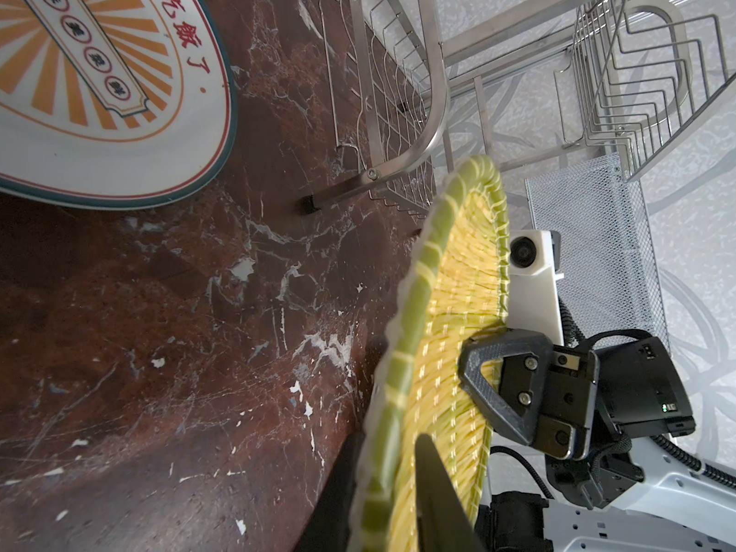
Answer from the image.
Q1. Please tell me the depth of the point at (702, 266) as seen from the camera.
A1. 21.3 inches, roughly.

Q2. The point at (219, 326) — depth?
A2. Estimated at 8.5 inches.

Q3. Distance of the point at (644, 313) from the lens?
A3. That's 22.2 inches.

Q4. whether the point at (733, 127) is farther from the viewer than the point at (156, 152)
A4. yes

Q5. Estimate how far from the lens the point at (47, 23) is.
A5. Roughly 6.2 inches.

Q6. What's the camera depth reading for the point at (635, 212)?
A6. 22.2 inches, roughly.

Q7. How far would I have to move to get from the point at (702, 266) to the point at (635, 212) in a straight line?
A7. It comes to 6.1 inches.

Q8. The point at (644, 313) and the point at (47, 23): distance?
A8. Approximately 32.4 inches.

